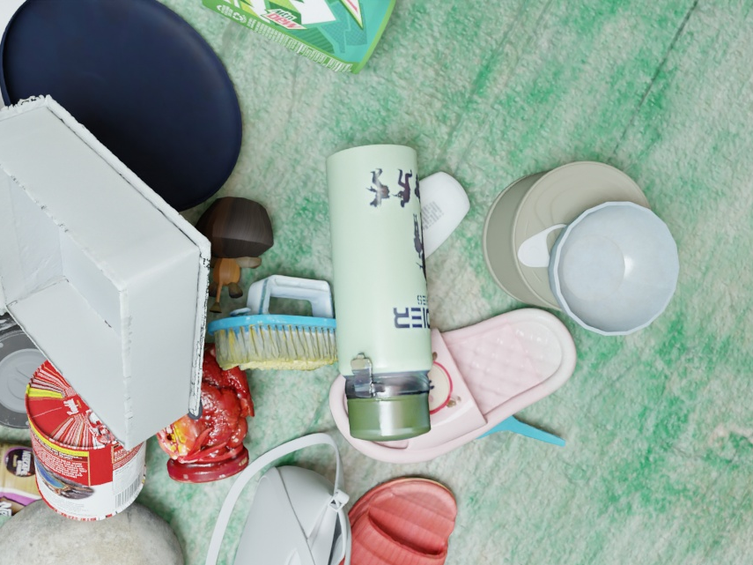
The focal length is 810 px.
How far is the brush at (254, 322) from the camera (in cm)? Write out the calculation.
Edges: (208, 326), (335, 325)
True span parallel to the image plane ≈ 10.4 cm
Apparent span = sqrt((335 - 208)^2 + (326 - 325)^2) = 127 px
Distance = focal length * true span / apparent span = 810 * 10.4 / 127 = 66.3 cm
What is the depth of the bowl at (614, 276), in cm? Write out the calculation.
Edges: (613, 201), (613, 335)
True span parallel to the image plane ≈ 10.9 cm
Apparent span = 335 - 201 = 134 px
Distance = focal length * true span / apparent span = 810 * 10.9 / 134 = 65.9 cm
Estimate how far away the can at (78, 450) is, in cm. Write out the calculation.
Edges: (51, 363), (51, 508)
True span parallel to the image plane ≈ 11.0 cm
Apparent span = 508 - 363 = 145 px
Distance = focal length * true span / apparent span = 810 * 11.0 / 145 = 61.4 cm
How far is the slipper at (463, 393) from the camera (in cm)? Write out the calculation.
Edges: (343, 436), (567, 329)
True span parallel to the image plane ≈ 21.6 cm
Apparent span = sqrt((567 - 343)^2 + (436 - 329)^2) = 248 px
Distance = focal length * true span / apparent span = 810 * 21.6 / 248 = 70.5 cm
